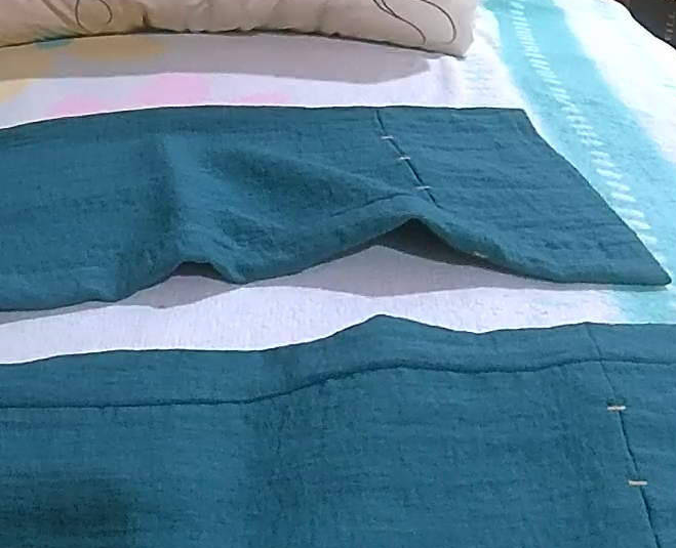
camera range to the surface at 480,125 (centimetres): 53.6
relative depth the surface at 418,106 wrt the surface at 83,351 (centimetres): 23.1
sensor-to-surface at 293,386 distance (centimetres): 30.3
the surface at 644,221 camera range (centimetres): 45.5
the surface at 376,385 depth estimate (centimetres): 29.8
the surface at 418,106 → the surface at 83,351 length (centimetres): 32.7
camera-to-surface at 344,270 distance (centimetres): 38.3
